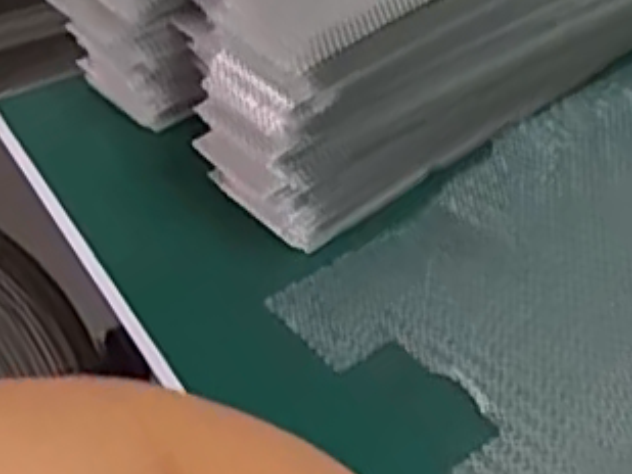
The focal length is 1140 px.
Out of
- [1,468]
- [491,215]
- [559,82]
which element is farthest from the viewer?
[559,82]

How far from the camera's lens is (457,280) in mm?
610

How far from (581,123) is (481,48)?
81mm

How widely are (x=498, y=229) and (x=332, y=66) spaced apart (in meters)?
0.139

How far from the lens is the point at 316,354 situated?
0.581 m

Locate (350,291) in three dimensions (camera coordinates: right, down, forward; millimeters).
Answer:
(19, 29, 610)

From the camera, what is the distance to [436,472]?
1.756 feet

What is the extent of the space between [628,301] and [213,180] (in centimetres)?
23.9

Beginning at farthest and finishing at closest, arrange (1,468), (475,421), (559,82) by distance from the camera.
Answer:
(559,82) > (475,421) > (1,468)

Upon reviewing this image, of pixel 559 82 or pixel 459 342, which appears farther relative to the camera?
pixel 559 82

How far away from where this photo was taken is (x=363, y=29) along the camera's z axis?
573 millimetres

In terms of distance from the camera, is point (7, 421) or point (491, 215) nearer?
point (7, 421)

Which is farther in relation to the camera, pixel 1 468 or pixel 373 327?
pixel 373 327

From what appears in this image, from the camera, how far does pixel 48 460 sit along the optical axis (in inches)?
10.54

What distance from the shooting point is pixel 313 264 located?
2.085 ft

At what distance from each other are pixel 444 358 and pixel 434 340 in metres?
0.012

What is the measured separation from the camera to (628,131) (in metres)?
0.675

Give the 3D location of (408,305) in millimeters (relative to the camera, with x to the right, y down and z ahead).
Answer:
(48, 36, 599)

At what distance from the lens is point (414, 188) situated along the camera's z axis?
675mm

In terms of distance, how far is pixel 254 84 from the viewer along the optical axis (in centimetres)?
58.7

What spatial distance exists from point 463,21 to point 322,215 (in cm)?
13.3

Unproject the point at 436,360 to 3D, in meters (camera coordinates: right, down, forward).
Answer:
(0.061, 0.062, 0.578)

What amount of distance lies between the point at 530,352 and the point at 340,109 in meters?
0.158
